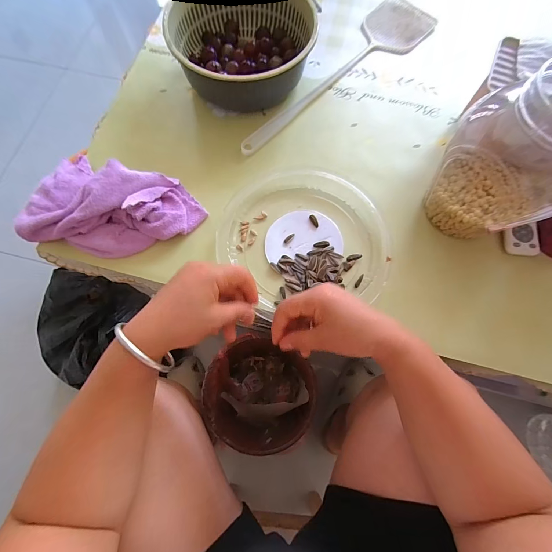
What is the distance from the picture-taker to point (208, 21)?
509mm

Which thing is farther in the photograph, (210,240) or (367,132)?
(367,132)

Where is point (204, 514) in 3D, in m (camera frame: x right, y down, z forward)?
(-0.089, 0.299, 0.334)

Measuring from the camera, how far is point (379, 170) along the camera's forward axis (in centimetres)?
44.0

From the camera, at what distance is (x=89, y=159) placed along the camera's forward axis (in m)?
0.434

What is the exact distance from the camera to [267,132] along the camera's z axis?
0.461m

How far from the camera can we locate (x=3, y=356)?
97.3 centimetres

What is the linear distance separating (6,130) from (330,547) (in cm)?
205.2

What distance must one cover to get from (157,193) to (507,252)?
0.492 metres

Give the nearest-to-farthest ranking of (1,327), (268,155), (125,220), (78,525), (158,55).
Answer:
1. (78,525)
2. (125,220)
3. (268,155)
4. (158,55)
5. (1,327)

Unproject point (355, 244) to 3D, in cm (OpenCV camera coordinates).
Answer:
(11.3, -4.3, 40.4)

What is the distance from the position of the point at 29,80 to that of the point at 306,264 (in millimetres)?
1856

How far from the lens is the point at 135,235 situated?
38.8cm

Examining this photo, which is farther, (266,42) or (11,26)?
(11,26)

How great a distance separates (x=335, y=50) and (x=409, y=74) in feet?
0.449

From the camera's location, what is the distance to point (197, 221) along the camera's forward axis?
1.324ft

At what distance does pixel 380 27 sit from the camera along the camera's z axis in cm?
54.4

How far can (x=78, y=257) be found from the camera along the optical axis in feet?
1.333

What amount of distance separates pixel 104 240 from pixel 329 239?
0.311m

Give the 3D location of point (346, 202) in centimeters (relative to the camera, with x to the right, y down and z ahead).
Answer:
(10.5, -10.8, 42.7)

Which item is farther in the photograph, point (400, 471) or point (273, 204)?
point (273, 204)

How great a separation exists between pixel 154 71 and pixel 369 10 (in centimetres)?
41.8

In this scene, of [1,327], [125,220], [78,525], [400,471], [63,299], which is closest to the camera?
[78,525]
